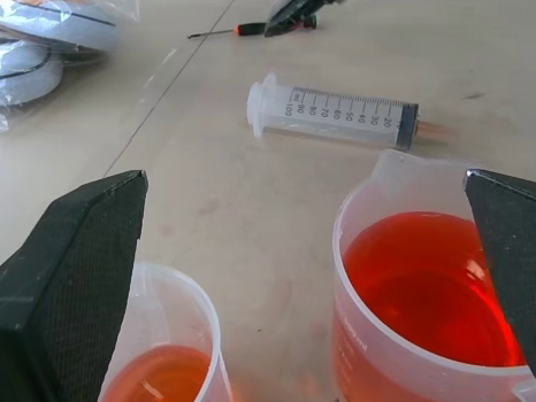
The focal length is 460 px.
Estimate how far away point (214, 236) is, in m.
0.309
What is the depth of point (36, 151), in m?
0.387
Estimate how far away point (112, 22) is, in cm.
44.4
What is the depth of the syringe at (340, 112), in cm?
36.0
